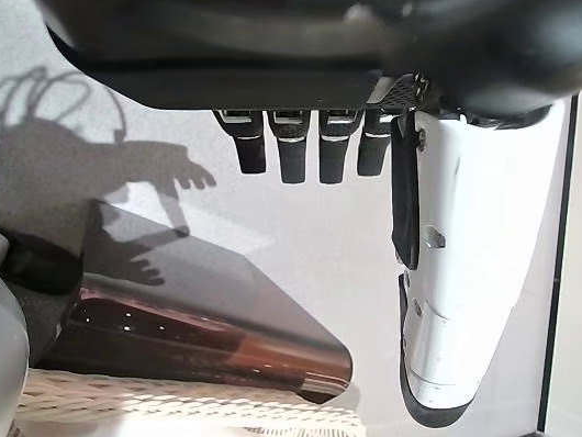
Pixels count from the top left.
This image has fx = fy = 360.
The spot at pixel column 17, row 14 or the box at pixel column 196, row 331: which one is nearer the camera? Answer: It looks like the box at pixel column 196, row 331 is nearer.
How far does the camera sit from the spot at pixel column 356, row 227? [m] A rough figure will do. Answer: The spot at pixel column 356, row 227 sits about 0.75 m away.
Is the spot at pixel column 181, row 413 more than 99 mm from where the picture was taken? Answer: yes
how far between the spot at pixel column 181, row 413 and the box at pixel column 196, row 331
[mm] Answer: That's roughly 57 mm.
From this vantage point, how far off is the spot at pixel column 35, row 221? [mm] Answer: Somewhere near 499 mm.
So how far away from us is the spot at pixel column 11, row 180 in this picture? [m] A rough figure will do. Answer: Close to 0.48 m.
